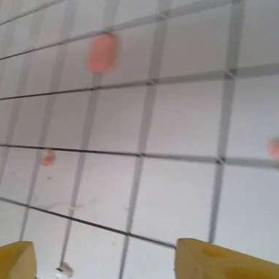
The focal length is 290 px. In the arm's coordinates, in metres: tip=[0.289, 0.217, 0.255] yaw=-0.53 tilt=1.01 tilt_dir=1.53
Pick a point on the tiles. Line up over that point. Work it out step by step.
Tiles: pixel (179, 188)
Going straight down, the gripper lands at: (259, 258)
Error right in the picture ≈ -0.067 m
Error up in the picture ≈ 0.077 m
Picture right, in the arm's axes = (cos(yaw), sin(yaw)) = (cos(-0.53), sin(-0.53)) = (0.863, -0.506)
Picture up, in the arm's axes = (-sin(yaw), cos(yaw)) = (0.506, 0.863)
Move = error right × picture right + error up × picture up = -0.067 × (0.863, -0.506) + 0.077 × (0.506, 0.863) = (-0.019, 0.100) m
New position = tip + move = (0.289, 0.217) + (-0.019, 0.100) = (0.270, 0.317) m
Length of the move = √((-0.019)² + 0.100²) = 0.102 m
Lined up before the move (within 0.02 m)? 0.102 ≥ 0.02, so no
